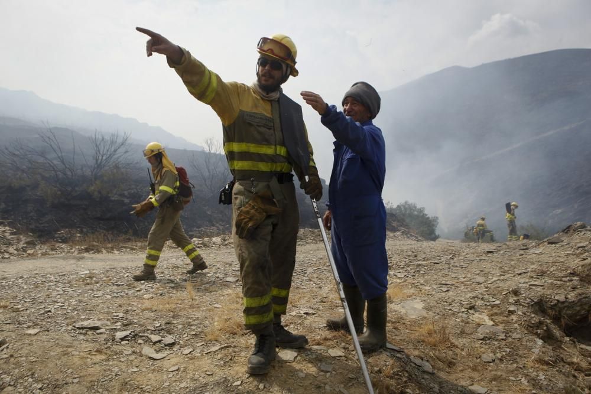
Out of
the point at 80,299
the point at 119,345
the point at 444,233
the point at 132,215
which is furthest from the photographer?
the point at 444,233

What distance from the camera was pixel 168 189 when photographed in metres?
5.48

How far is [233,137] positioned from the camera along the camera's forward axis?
7.93ft

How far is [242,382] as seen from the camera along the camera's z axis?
225cm

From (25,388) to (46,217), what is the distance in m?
11.6

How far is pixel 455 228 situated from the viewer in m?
50.2

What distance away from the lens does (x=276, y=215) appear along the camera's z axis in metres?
2.55

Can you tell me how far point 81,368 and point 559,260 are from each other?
6.92 metres

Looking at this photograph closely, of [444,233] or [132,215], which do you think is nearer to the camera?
[132,215]

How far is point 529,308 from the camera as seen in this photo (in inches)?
159

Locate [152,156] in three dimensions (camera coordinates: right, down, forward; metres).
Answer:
(-2.47, -0.70, 5.63)

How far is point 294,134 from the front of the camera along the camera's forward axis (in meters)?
2.65

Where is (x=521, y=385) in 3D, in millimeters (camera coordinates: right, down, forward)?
(1856, 1548, 2686)

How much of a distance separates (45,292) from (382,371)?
4524mm

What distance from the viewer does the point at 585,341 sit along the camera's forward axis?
3914mm

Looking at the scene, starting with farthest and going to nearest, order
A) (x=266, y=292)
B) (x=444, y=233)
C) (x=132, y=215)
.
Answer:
(x=444, y=233) → (x=132, y=215) → (x=266, y=292)

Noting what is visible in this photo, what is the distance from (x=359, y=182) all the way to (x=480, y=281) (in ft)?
12.1

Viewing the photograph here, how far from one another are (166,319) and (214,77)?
2658 mm

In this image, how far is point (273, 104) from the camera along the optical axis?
8.59 feet

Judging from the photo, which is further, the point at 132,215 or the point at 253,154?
the point at 132,215

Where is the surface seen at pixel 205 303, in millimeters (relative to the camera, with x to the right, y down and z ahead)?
(-1173, 1394, 4285)

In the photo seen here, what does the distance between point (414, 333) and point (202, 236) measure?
10936 millimetres

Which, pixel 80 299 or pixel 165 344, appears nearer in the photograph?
pixel 165 344
